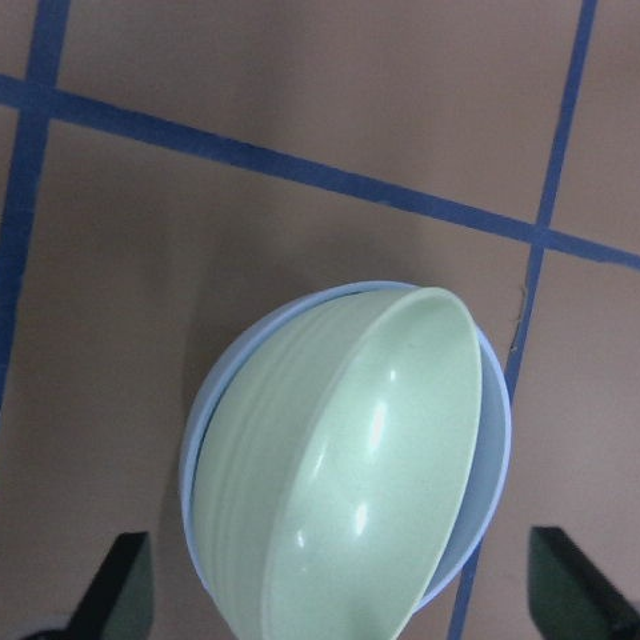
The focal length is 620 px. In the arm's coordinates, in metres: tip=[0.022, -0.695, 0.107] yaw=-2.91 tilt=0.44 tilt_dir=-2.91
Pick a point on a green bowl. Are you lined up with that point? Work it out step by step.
Green bowl: pixel (335, 456)
Spot straight below the gripper: (210, 438)
Error right in the image ≈ 0.050 m
Error up in the image ≈ -0.012 m
Image right, in the arm's axes = (cos(yaw), sin(yaw)) = (cos(-2.91), sin(-2.91)) = (-0.973, -0.230)
Image up, in the arm's axes = (-sin(yaw), cos(yaw)) = (0.230, -0.973)
Move = error right × image right + error up × image up = 0.050 × (-0.973, -0.230) + (-0.012) × (0.230, -0.973) = (-0.051, 0.000) m
New position = tip + move = (0.022, -0.695) + (-0.051, 0.000) = (-0.029, -0.695) m
Distance to move = √((-0.051)² + 0.000²) = 0.051 m
Lined up (within 0.02 m)? 0.051 ≥ 0.02, so no
